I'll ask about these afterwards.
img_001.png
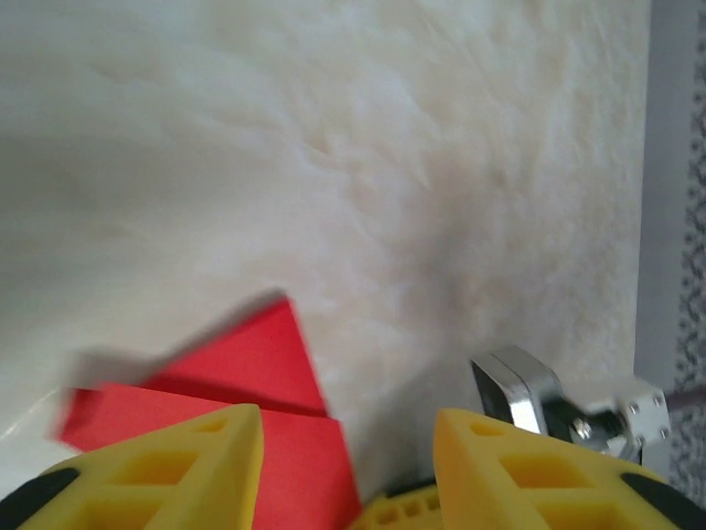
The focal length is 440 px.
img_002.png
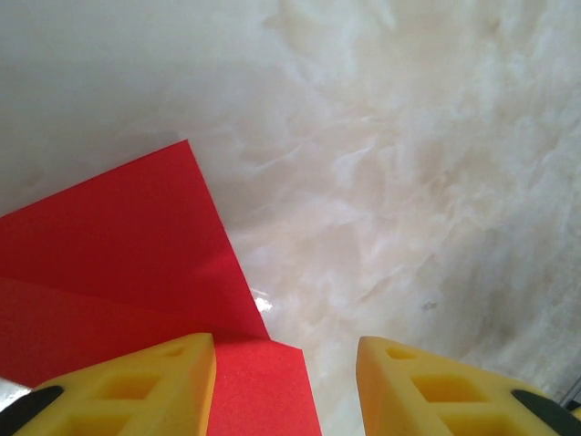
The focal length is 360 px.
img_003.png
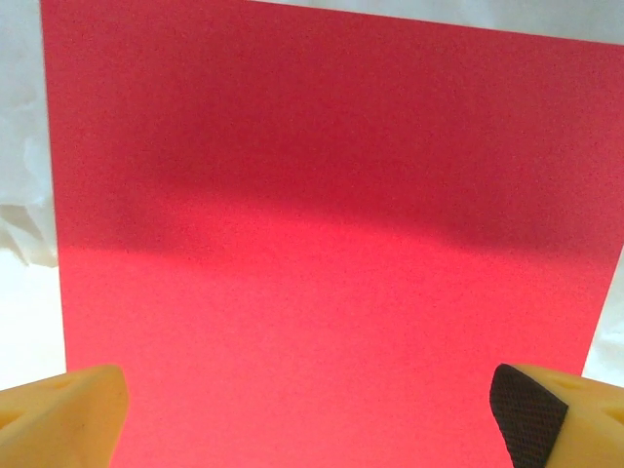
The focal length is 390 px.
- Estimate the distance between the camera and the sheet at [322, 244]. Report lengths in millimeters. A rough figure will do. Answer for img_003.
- roughly 128 millimeters
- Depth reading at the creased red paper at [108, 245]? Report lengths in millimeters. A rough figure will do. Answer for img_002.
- roughly 97 millimeters
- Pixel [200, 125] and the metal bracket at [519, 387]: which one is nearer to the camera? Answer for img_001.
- pixel [200, 125]
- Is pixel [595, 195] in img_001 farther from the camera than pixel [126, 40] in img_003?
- yep
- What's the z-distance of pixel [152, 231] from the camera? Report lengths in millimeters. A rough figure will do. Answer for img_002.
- roughly 103 millimeters
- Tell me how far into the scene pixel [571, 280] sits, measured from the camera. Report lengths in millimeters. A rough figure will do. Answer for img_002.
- roughly 340 millimeters
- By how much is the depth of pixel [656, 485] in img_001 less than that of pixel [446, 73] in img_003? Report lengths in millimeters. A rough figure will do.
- 54 millimeters
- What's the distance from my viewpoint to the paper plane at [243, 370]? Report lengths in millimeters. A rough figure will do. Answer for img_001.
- roughly 153 millimeters
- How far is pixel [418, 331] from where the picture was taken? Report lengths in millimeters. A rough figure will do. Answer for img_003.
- roughly 137 millimeters
